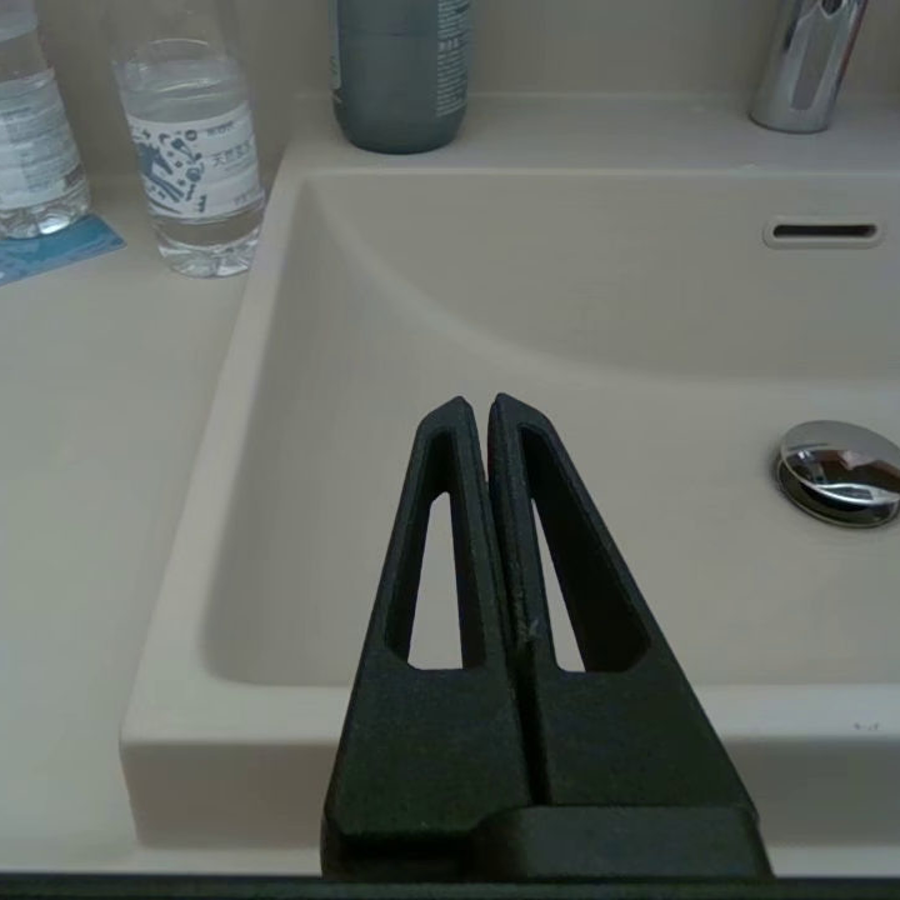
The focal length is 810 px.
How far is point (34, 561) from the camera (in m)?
0.301
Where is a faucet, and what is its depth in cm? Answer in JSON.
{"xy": [821, 66], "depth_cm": 44.1}
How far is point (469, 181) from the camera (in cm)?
42.8
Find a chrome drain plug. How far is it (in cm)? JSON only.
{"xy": [843, 473], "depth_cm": 40.8}
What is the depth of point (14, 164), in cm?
44.1
